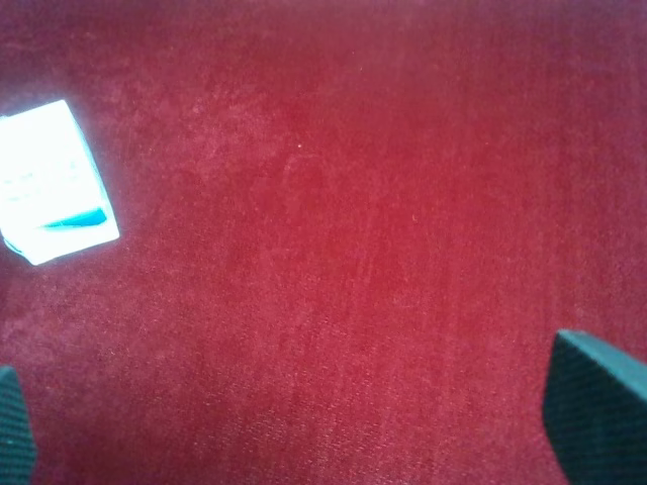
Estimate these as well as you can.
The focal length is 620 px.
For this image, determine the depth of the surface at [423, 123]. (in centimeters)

48.2 cm.

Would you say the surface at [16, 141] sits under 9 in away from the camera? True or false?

False.

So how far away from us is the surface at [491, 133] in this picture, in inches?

18.7 in.

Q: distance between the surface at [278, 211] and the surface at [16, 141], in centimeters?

18.5 cm.

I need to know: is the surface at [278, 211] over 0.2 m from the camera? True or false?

True.

